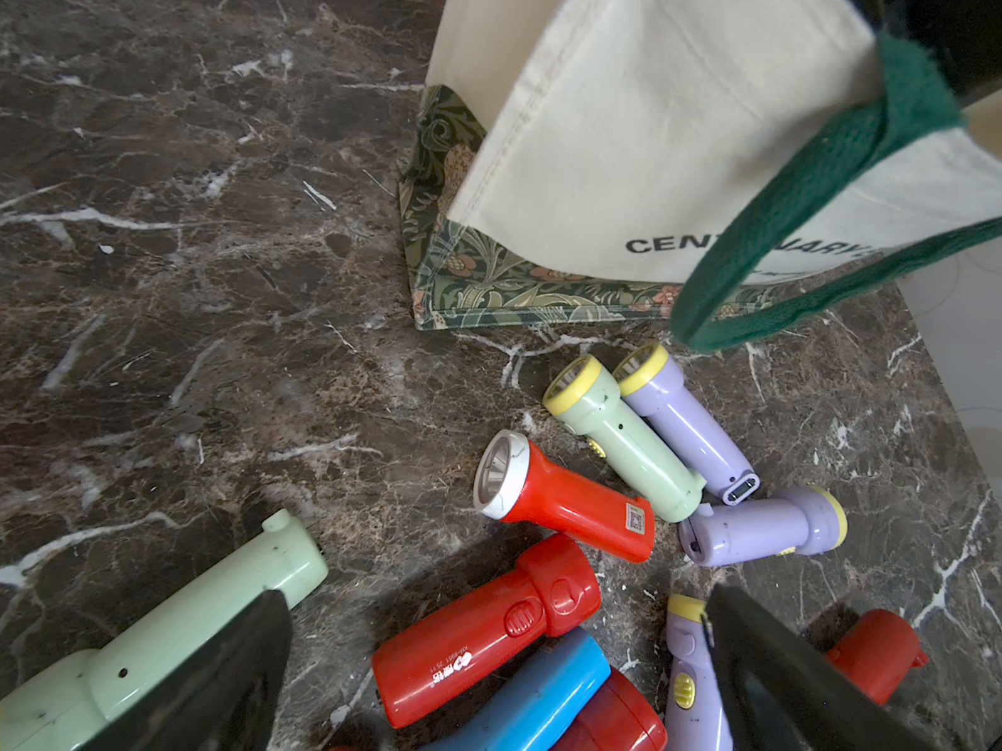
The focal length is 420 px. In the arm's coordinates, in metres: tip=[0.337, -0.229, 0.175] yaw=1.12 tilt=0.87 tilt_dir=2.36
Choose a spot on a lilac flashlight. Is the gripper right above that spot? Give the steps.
Lilac flashlight: at (794, 522)
Going straight down, the gripper lands at: (396, 565)
Offset right in the image ≈ 0.272 m
Offset up in the image ≈ 0.021 m
Image right, in the arm's axes = (cos(yaw), sin(yaw)) = (cos(1.12), sin(1.12)) = (0.436, 0.900)
Image up, in the arm's axes = (-sin(yaw), cos(yaw)) = (-0.900, 0.436)
Move = offset right * image right + offset up * image up = 0.272 * (0.436, 0.900) + 0.021 * (-0.900, 0.436) = (0.100, 0.254) m
Goal = tip + move = (0.337, -0.229) + (0.100, 0.254) = (0.437, 0.025) m
Length of the move = sqrt(0.100^2 + 0.254^2) = 0.273 m
Lined up (within 0.02 m)? 0.273 >= 0.02, so no
